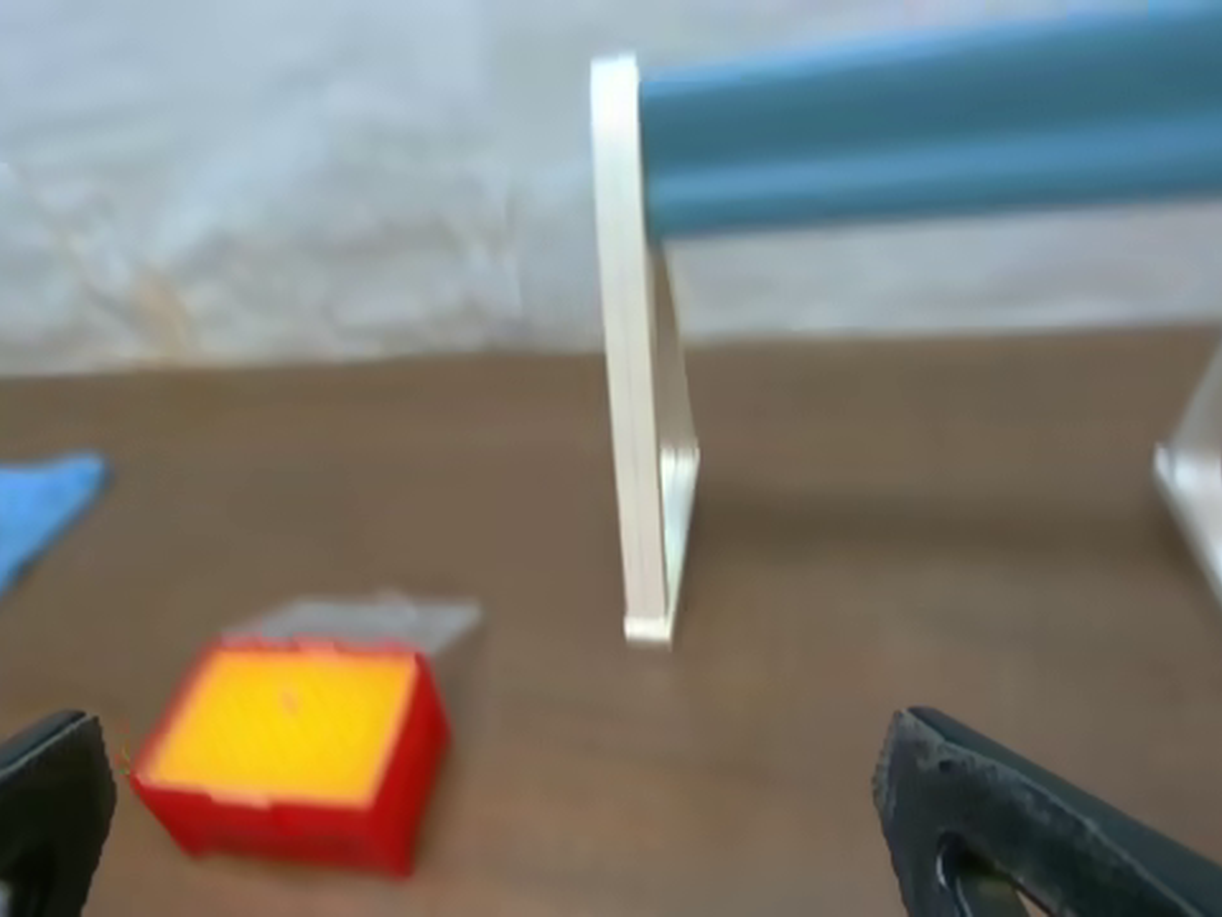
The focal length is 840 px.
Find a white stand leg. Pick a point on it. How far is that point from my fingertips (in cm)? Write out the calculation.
Where the fingertips would meet: pixel (493, 721), depth ≈ 9.9 cm
White stand leg: pixel (658, 454), depth ≈ 40.6 cm
Ahead = object depth − fingertip depth = 40.6 − 9.9 = 30.7 cm
Right of the fingertips ≈ 8.1 cm
Down from the fingertips ≈ -3.5 cm
Total distance = √(ahead² + right² + down²) = √(30.7² + 8.1² + (-3.5)²) = 31.9 cm
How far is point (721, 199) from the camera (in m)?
0.352
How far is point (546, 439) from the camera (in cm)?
63.6
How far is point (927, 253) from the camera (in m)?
0.621
